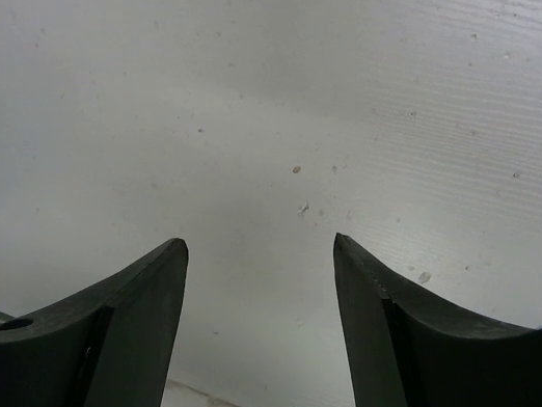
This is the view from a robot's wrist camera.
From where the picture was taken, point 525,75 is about 0.219 metres away.
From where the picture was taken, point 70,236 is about 0.333 metres away.
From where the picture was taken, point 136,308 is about 0.097 metres away.
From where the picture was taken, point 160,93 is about 0.276 metres away.
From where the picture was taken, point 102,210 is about 0.317 metres away.
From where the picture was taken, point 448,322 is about 0.071 metres away.
